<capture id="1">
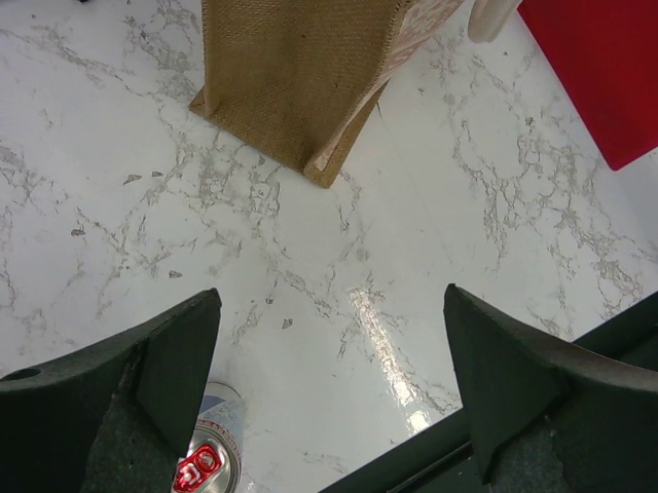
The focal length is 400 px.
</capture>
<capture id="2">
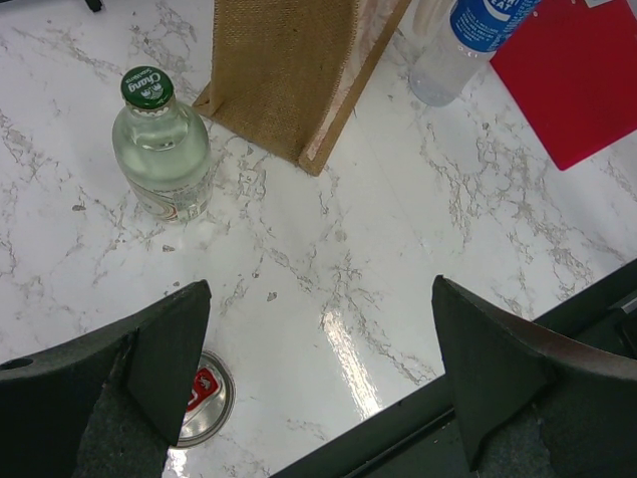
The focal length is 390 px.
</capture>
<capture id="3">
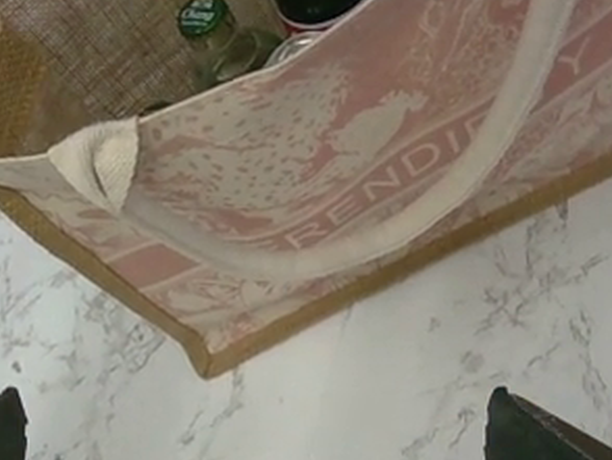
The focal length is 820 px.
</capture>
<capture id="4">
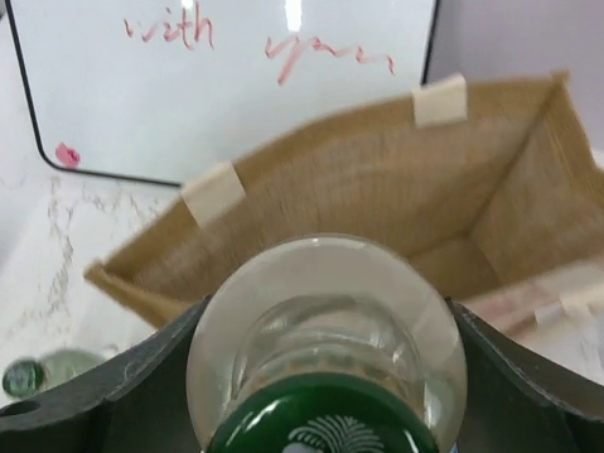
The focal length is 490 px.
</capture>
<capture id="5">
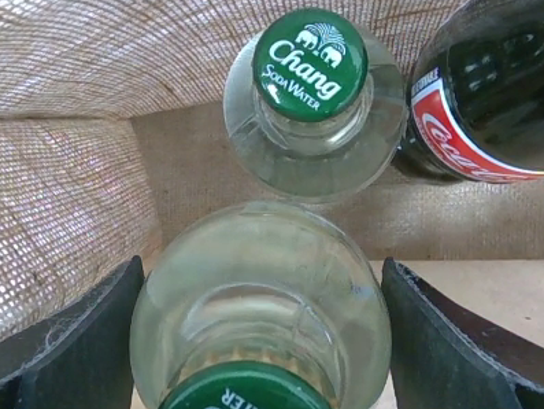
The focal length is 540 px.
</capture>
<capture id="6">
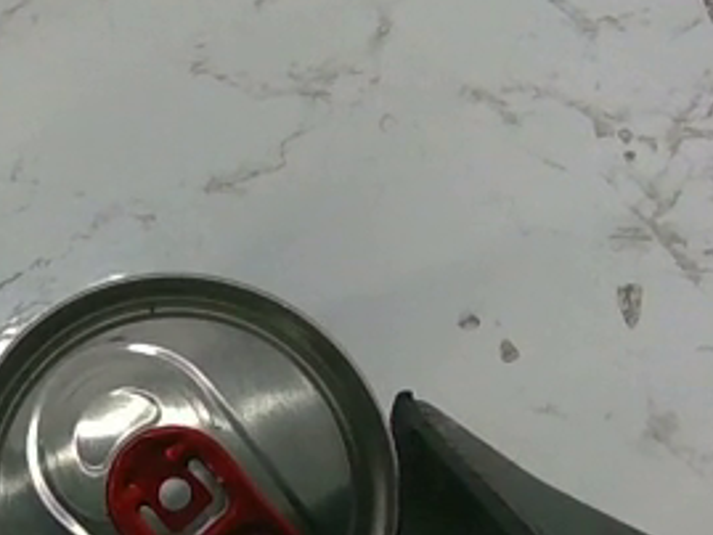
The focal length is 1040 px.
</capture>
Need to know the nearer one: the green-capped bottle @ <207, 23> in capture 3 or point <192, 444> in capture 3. green-capped bottle @ <207, 23> in capture 3
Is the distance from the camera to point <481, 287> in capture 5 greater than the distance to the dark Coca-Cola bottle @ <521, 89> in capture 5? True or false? true
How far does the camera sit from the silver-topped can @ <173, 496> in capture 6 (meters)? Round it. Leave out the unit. 0.12
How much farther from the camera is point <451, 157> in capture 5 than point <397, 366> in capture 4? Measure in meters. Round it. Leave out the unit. 0.06
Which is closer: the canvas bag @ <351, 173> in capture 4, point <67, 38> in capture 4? canvas bag @ <351, 173> in capture 4
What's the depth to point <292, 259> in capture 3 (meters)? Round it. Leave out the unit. 0.36
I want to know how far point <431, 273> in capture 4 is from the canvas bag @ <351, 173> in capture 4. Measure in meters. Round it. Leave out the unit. 0.20
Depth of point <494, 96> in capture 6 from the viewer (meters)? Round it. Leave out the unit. 0.28
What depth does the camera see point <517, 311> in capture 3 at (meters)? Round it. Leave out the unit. 0.47
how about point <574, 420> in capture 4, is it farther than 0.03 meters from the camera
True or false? true
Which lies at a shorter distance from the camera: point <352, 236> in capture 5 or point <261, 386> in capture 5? point <261, 386> in capture 5
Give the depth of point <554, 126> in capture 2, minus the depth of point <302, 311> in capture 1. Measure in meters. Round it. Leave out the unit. 0.16
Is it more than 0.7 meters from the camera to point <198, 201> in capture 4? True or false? false
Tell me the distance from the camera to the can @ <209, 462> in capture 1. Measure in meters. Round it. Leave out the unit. 0.20
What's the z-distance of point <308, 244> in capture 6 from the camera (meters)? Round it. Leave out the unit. 0.26
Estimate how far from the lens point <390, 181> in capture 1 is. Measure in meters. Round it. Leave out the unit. 0.39
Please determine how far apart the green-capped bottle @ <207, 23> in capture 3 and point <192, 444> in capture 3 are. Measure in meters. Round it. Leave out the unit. 0.25
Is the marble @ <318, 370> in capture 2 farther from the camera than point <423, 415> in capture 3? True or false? false
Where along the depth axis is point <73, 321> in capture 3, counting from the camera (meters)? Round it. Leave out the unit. 0.57
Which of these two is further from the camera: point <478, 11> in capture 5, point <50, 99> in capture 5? point <50, 99> in capture 5
